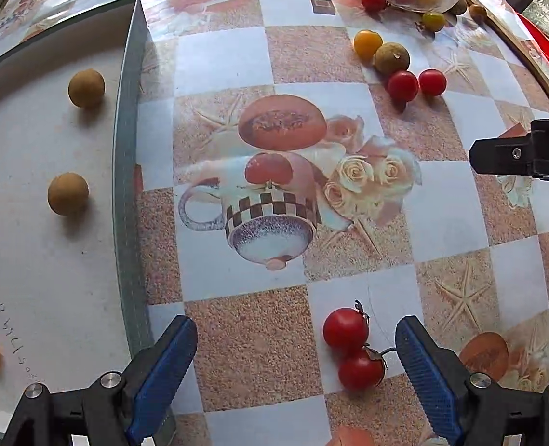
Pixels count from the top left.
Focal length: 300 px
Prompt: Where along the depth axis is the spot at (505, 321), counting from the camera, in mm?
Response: ~151 millimetres

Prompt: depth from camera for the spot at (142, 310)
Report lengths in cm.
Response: ~13.3 centimetres

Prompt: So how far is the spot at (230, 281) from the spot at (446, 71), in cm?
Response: ~23.5 centimetres

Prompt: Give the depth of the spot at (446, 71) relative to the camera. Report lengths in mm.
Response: ~197 millimetres

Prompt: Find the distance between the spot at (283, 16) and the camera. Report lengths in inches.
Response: ~7.8 inches

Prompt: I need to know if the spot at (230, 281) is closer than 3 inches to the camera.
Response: Nope

